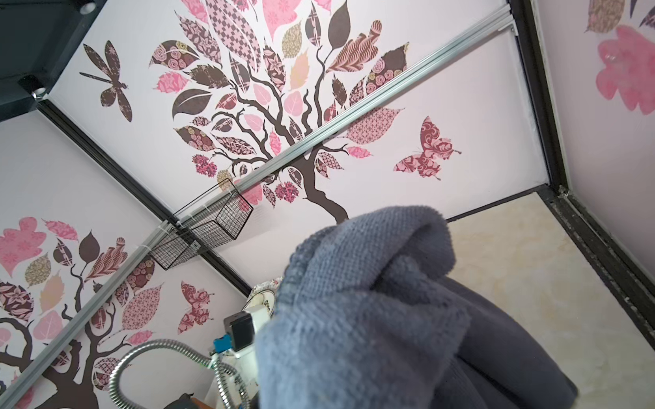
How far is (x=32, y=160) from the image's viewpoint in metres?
0.807

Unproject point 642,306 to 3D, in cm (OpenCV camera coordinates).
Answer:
(54.3, 16.5, 44.0)

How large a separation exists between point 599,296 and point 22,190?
1394 mm

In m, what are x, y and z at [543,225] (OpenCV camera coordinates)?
(0.521, 0.046, 0.622)

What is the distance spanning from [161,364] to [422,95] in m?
1.127

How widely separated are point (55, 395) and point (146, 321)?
250 mm

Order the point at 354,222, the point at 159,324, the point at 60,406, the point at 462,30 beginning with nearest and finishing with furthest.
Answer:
the point at 354,222
the point at 462,30
the point at 60,406
the point at 159,324

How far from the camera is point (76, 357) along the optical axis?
74.3 centimetres

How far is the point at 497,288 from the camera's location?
1.907 ft

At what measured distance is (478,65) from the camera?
2.053ft

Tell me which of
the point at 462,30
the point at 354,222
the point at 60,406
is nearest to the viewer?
the point at 354,222

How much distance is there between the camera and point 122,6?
684 mm

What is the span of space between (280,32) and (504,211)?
73.2 centimetres

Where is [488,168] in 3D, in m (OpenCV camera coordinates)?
(0.467, -0.097, 0.753)

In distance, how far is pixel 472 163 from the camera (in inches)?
29.77

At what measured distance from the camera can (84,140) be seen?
3.011 ft

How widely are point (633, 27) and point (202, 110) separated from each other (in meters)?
0.893

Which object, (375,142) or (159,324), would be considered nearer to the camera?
(375,142)

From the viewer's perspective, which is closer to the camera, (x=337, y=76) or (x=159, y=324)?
(x=337, y=76)

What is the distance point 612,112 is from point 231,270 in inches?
50.46

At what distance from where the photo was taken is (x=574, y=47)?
0.432 m

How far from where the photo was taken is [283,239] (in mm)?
1065
